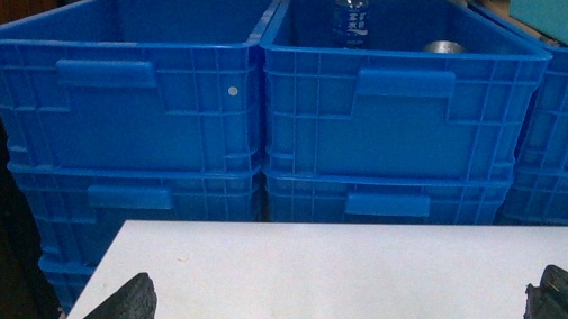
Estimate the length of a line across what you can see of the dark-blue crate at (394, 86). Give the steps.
Physical size: about 29.7 cm
Opposite edges: (266, 82), (532, 91)
Apparent size = sqrt((532 - 266)^2 + (91 - 82)^2) = 266 px
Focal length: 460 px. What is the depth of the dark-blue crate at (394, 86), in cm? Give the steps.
Distance = focal length * physical size / apparent size = 460 * 29.7 / 266 = 51.4 cm
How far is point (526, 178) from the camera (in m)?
0.60
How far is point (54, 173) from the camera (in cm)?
54.7
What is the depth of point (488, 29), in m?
0.65
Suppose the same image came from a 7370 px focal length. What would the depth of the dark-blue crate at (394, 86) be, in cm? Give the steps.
Distance = focal length * physical size / apparent size = 7370 * 29.7 / 266 = 822.9 cm
